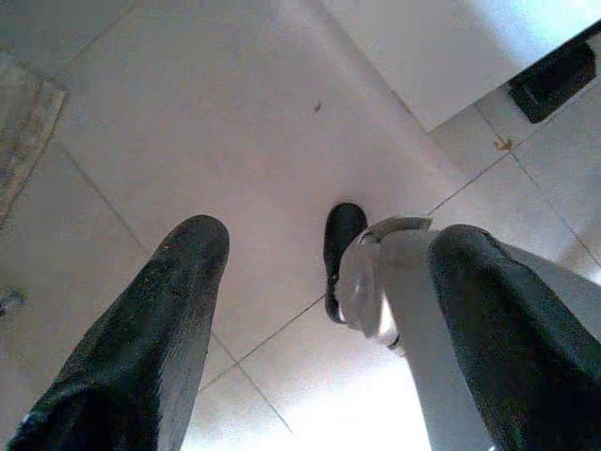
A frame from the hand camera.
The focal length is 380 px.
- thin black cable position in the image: no thin black cable in view
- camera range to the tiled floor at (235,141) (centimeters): 62
